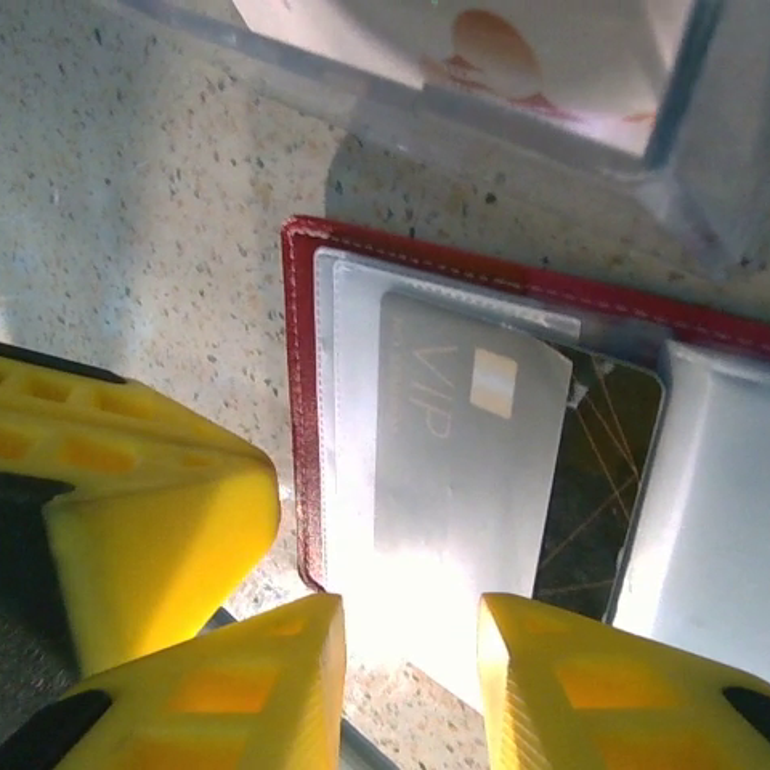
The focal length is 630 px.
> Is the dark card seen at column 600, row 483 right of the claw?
Yep.
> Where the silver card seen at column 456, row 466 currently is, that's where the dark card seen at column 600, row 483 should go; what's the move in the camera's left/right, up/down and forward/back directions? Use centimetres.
left: 2.1, up: 0.0, forward: 2.0
